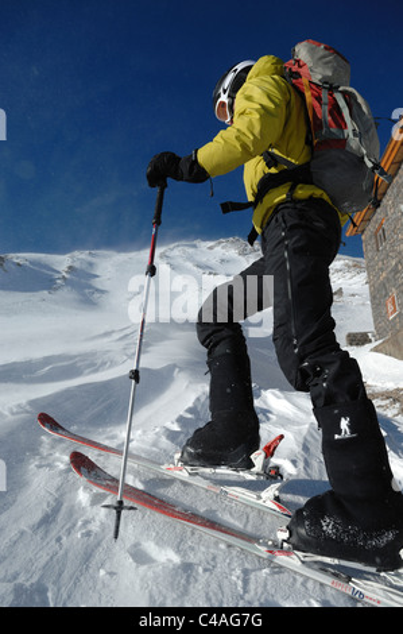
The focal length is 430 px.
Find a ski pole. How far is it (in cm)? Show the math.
Position in the image: (138, 356)
Opposite edges: (113, 537), (165, 181)
Span in the image = sqrt((165 - 113)**2 + (537 - 181)**2) = 360 px
Actual span ~ 128.6 cm
Distance = focal length * actual span / span in the image = 430 * 128.6 / 360 = 153.6 cm
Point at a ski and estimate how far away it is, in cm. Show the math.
Position in the image: (183, 472)
Opposite edges: (38, 421), (289, 510)
Span in the image = sqrt((289 - 38)**2 + (510 - 421)**2) = 266 px
Actual span ~ 93.1 cm
Distance = focal length * actual span / span in the image = 430 * 93.1 / 266 = 150.5 cm
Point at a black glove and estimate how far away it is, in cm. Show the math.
Position in the image: (174, 169)
Opposite edges: (147, 169), (204, 169)
Span in the image = 204 - 147 = 57 px
Actual span ~ 19.2 cm
Distance = focal length * actual span / span in the image = 430 * 19.2 / 57 = 144.8 cm
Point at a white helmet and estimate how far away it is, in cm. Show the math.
Position in the image: (229, 89)
Opposite edges: (217, 118), (247, 60)
Span in the image = sqrt((247 - 217)**2 + (118 - 60)**2) = 65 px
Actual span ~ 25.9 cm
Distance = focal length * actual span / span in the image = 430 * 25.9 / 65 = 171.3 cm
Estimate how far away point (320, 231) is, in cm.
138.4
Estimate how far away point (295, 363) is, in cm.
128.1
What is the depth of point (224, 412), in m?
1.656
